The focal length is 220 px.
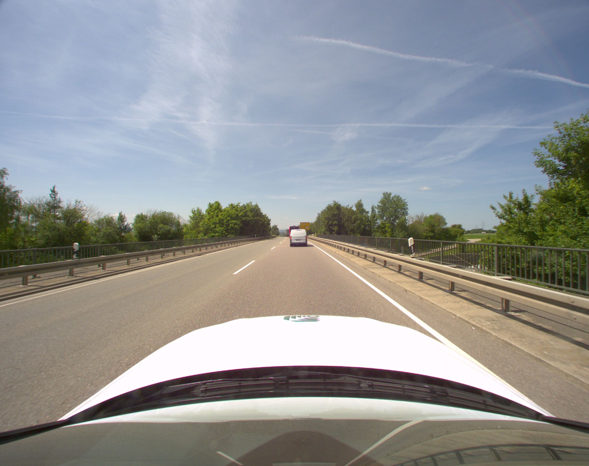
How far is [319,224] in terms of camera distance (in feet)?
208

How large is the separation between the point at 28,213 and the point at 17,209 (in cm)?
113

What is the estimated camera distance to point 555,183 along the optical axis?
751 centimetres

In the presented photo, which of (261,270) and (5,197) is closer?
(261,270)

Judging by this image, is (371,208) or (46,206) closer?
(46,206)

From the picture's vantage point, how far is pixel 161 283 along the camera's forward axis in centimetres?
710

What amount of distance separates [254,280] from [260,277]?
1.61 feet

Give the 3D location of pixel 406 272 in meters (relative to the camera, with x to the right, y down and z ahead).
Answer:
(3.73, 1.38, 7.62)

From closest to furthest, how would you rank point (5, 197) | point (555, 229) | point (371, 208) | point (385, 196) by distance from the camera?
point (555, 229), point (5, 197), point (371, 208), point (385, 196)

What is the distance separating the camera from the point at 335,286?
19.9 feet

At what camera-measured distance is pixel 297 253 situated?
15.6 m

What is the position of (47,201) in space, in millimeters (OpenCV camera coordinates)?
(-42287, -4993, 37134)

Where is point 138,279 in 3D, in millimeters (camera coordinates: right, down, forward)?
(-5789, 1696, 7971)

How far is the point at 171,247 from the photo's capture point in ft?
52.6

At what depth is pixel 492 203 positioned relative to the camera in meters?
9.58

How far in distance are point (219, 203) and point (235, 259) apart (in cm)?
3539

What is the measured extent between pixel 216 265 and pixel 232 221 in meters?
31.2

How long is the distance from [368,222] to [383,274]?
56.6 metres

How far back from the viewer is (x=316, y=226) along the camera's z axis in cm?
6396

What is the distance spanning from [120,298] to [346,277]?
619 centimetres

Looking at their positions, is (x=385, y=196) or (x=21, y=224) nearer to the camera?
(x=21, y=224)

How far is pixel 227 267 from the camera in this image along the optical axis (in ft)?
33.1

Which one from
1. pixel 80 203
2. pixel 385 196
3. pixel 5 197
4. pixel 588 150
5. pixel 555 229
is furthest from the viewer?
pixel 385 196
